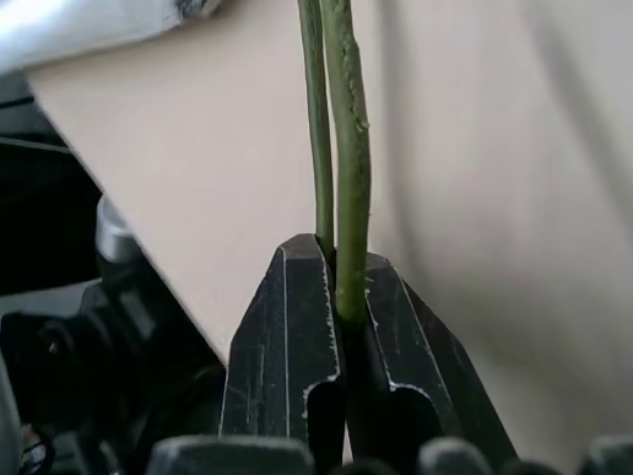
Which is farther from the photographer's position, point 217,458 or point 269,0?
point 269,0

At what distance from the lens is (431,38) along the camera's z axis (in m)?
0.12

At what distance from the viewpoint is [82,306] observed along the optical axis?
1.345 feet

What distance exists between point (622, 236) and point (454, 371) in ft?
0.20

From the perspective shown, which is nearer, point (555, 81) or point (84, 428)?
point (555, 81)

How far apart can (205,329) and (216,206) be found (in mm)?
43

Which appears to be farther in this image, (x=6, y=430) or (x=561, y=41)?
(x=6, y=430)

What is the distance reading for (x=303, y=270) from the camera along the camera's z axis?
7.3cm

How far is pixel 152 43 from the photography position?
0.17m

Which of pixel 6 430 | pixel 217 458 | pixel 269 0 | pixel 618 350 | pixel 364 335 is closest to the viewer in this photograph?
pixel 217 458

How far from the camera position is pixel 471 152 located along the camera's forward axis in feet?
0.39

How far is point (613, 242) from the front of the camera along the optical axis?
10.2cm

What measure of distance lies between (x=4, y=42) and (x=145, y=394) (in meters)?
0.28

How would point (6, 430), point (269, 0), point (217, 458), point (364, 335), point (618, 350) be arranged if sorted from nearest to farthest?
point (217, 458) < point (364, 335) < point (618, 350) < point (269, 0) < point (6, 430)

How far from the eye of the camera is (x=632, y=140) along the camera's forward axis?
100mm

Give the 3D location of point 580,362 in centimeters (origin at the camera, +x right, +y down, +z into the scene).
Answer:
(5.7, 2.7, 10.7)

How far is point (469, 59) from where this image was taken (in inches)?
4.60

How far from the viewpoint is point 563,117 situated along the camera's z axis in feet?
0.35

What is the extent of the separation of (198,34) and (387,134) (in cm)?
7.7

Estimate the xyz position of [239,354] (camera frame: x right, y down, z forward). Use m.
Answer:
(-0.010, 0.015, 0.064)

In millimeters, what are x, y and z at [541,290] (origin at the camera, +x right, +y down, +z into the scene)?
(50, 12, 111)

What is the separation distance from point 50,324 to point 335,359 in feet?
1.25

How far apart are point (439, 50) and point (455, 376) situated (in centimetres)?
8.8
